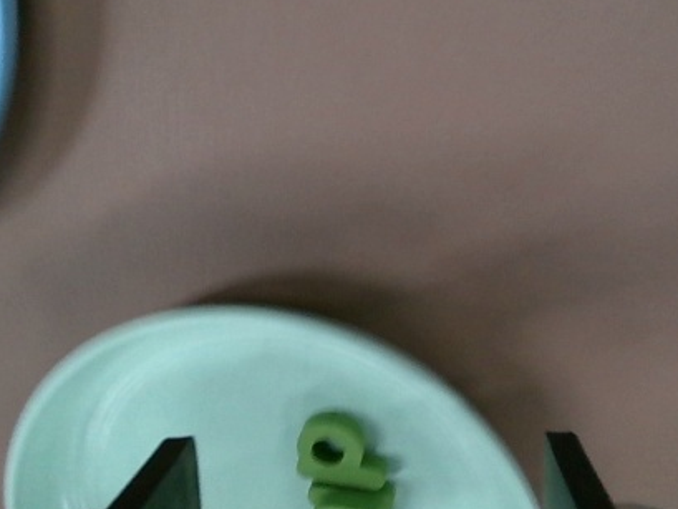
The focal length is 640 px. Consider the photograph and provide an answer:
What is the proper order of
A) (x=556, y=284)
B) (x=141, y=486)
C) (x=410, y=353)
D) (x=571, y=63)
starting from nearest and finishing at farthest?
(x=141, y=486)
(x=571, y=63)
(x=556, y=284)
(x=410, y=353)

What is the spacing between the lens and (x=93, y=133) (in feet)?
0.717

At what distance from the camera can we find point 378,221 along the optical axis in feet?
0.668

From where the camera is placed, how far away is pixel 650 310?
19.1cm

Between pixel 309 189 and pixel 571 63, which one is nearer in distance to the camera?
pixel 571 63

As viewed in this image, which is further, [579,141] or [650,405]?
[650,405]

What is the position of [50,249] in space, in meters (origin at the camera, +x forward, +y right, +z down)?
(0.239, -0.101, -0.002)

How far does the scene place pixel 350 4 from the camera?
0.604ft

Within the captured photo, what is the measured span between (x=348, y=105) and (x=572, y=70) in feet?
0.219

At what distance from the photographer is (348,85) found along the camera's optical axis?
19.2 cm

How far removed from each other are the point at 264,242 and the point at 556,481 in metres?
0.121

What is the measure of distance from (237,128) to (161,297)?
6.9cm

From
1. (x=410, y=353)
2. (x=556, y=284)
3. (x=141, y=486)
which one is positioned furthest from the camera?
(x=410, y=353)

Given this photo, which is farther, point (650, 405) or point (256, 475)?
point (256, 475)

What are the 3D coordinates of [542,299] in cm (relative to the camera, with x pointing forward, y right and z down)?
(19.8, 6.5, 1.4)

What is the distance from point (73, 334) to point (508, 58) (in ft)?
0.600

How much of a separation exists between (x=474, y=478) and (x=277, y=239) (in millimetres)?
105

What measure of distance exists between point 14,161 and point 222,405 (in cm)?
11.0

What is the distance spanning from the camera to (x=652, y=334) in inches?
7.61

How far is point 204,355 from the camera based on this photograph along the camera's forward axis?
0.228m

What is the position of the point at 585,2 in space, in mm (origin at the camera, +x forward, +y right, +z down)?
(167, 68, -70)

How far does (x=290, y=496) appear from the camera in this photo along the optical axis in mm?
245

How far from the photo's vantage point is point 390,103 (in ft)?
0.625
